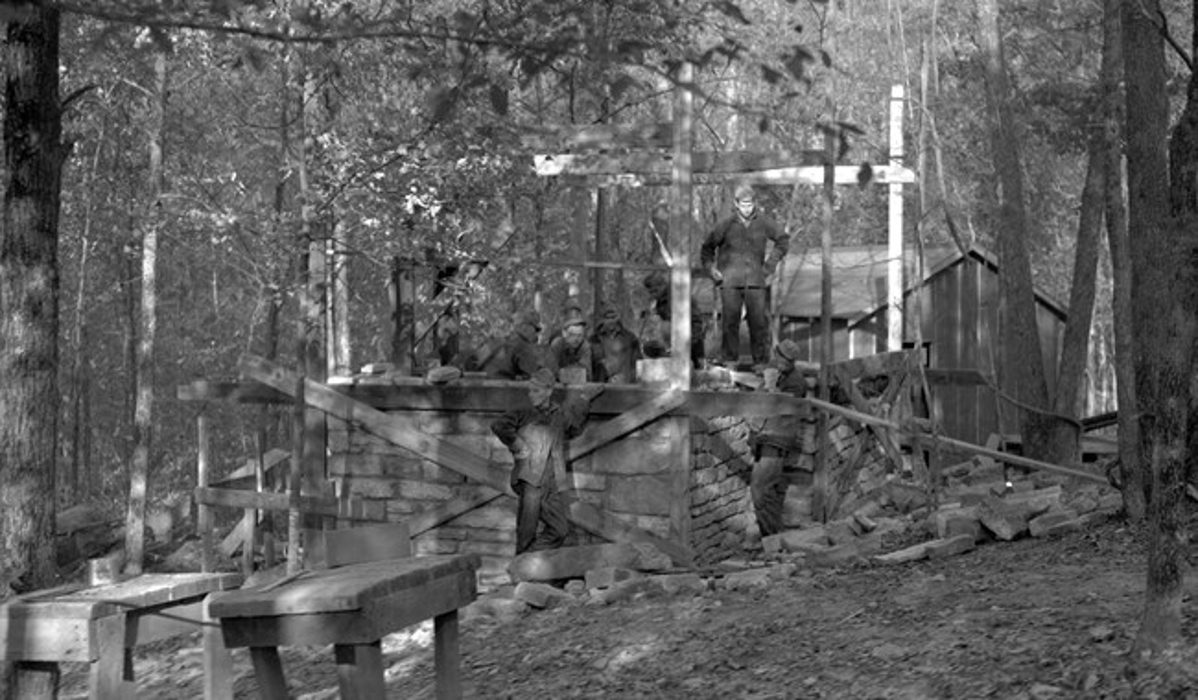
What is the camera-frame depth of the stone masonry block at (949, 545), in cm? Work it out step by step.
Opposite edges: (927, 551), (976, 541)
Real span across the line of sight ≈ 36.1 cm
Apparent span = √((976 − 927)² + (551 − 541)²) = 50 px
Focal length ≈ 1580 px
Depth = focal length × real span / apparent span = 1580 × 36.1 / 50 = 1140.8 cm
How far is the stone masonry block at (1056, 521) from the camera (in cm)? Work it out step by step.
Opposite edges: (1028, 528), (1078, 517)
Real span across the line of sight ≈ 37.7 cm
Apparent span = √((1078 − 1028)² + (528 − 517)²) = 51 px
Depth = focal length × real span / apparent span = 1580 × 37.7 / 51 = 1168.0 cm
